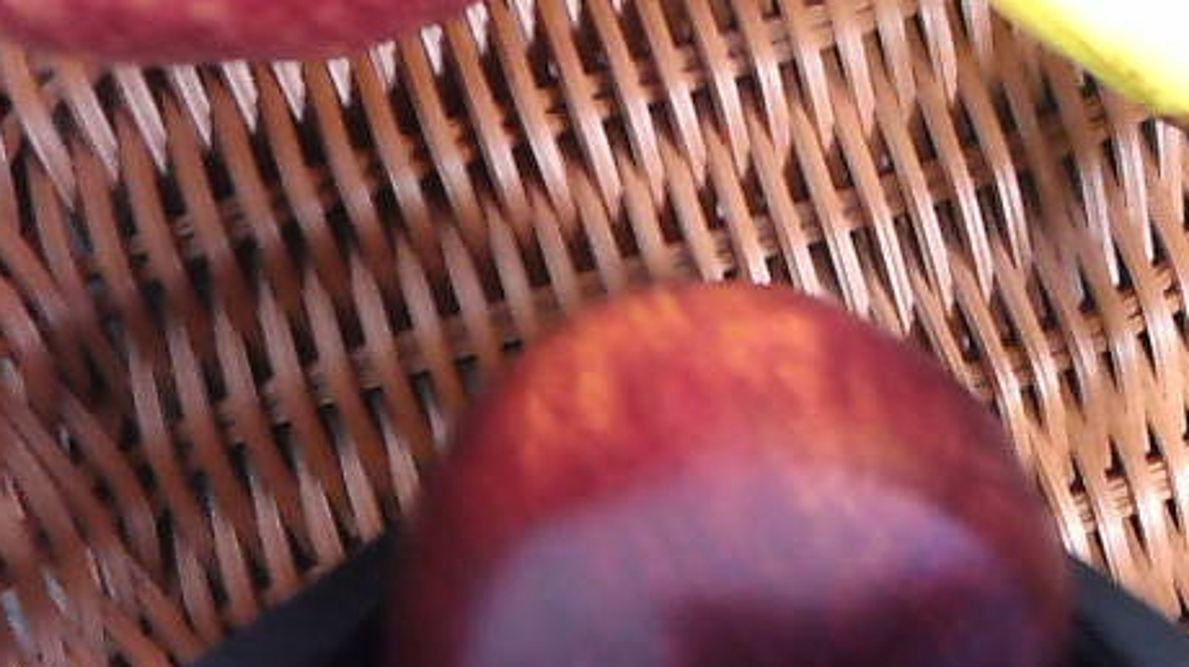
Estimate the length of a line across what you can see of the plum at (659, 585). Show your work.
True size ~ 5.0 cm
Opposite edges: (399, 585), (1068, 585)
Apparent size = 1068 - 399 = 669 px
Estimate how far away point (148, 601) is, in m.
0.129
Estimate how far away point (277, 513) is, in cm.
13.4
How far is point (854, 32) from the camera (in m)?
0.135
